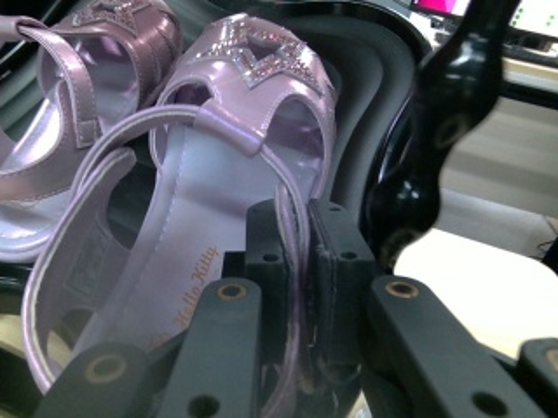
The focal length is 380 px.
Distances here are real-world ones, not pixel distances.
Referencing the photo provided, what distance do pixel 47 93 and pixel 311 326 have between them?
211 millimetres

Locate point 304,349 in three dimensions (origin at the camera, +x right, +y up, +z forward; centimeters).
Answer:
(0.6, -3.2, 8.7)

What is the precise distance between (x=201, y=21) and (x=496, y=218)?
5.783 ft

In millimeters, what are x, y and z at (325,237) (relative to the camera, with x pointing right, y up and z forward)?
(10, -6, 86)

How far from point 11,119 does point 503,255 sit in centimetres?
49.7

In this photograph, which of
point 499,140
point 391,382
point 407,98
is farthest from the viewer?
point 499,140

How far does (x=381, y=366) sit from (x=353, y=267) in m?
0.019

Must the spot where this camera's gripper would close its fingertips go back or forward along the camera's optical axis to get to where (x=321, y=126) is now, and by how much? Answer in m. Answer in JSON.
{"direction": "forward", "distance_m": 0.020}

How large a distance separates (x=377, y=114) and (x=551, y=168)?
1.430 m

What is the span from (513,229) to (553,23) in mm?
793

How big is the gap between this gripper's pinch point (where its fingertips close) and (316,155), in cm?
4.2

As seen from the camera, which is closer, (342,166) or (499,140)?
(342,166)

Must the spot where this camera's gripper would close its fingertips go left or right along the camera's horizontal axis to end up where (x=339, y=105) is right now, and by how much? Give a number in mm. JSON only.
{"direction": "right", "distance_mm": 35}

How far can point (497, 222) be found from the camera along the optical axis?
1.684 meters

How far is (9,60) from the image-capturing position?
24.4 centimetres

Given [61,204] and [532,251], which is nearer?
[61,204]

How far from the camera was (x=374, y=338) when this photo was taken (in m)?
0.074

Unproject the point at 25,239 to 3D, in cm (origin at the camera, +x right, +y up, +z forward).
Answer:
(-11.4, -1.4, 16.3)

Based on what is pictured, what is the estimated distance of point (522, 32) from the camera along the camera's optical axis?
134.8cm

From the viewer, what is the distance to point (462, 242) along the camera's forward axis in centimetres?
46.0

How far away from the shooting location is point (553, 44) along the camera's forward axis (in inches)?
53.04

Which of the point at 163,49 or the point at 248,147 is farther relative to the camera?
the point at 163,49

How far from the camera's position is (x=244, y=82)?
11.3 cm

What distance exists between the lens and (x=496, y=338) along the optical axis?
34.0 cm

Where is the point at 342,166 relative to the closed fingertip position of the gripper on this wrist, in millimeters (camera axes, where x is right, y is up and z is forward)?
(32, 30, 100)

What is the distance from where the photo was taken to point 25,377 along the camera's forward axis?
220mm

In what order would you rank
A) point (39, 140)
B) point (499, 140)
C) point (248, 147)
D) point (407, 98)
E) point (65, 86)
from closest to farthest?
point (248, 147) < point (65, 86) < point (39, 140) < point (407, 98) < point (499, 140)
